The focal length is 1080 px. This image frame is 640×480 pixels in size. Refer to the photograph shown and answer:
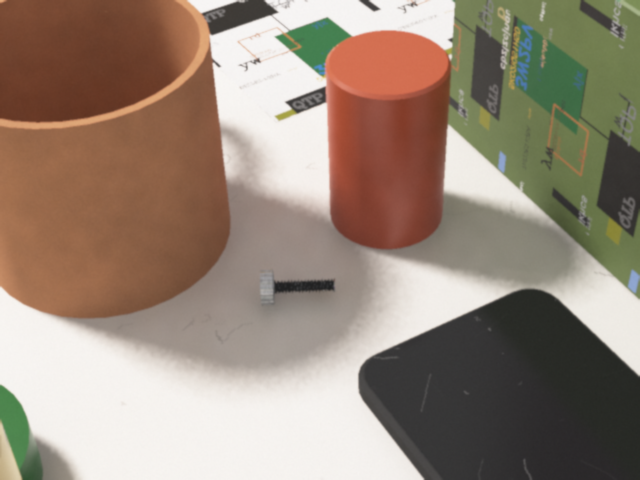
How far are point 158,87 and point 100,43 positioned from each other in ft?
0.086

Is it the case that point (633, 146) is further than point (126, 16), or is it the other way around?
point (126, 16)

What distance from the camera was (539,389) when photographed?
32.5 cm

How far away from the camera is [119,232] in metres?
0.342

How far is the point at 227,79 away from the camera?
1.546ft

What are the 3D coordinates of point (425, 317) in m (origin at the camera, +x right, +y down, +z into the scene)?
(0.035, 0.026, 0.360)

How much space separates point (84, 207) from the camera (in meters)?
0.332

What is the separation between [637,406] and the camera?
31.9 centimetres

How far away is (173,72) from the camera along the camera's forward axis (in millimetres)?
390

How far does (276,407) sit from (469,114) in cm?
15.2

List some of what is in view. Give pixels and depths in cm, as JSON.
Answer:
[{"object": "cylinder", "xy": [387, 137], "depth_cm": 35.1}]

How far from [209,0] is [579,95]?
0.230m

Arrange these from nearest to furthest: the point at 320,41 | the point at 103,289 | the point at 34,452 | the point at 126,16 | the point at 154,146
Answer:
the point at 34,452 → the point at 154,146 → the point at 103,289 → the point at 126,16 → the point at 320,41

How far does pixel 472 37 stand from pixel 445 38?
91mm

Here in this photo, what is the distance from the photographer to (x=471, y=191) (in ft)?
1.341

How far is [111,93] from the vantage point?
1.334ft

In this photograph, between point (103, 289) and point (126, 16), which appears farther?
point (126, 16)

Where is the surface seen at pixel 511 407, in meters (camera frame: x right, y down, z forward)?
(0.057, 0.050, 0.320)
